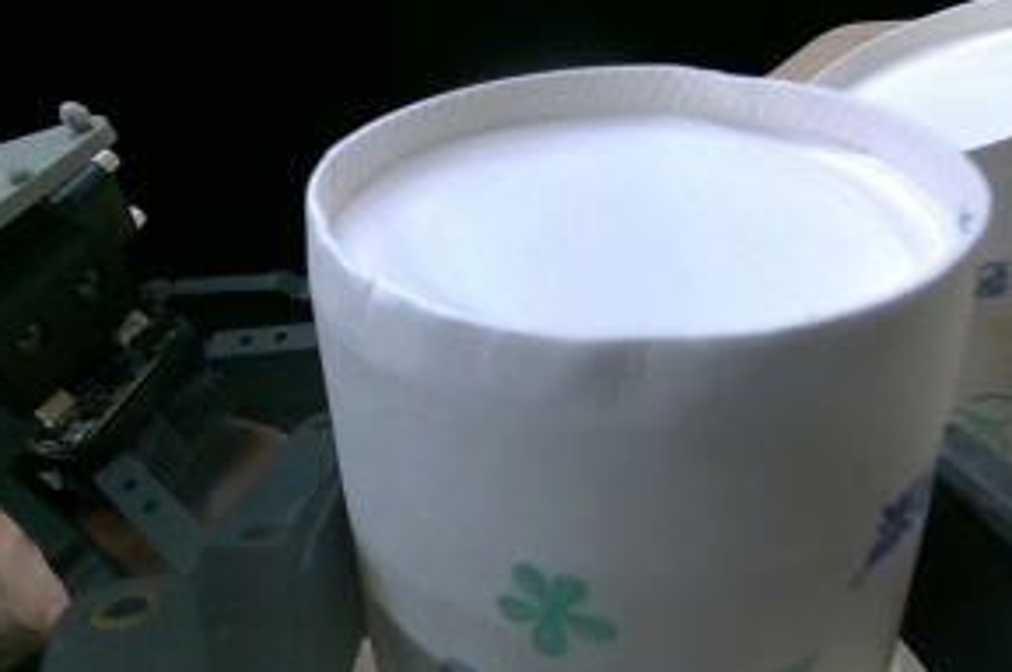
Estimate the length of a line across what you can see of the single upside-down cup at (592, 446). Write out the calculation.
Physical size ~ 5.2 cm
Edges: (337, 446), (936, 446)
Size in pixels = 936 - 337 = 599 px
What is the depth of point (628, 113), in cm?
8.8
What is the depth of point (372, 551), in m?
0.071
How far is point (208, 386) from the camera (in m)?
0.196
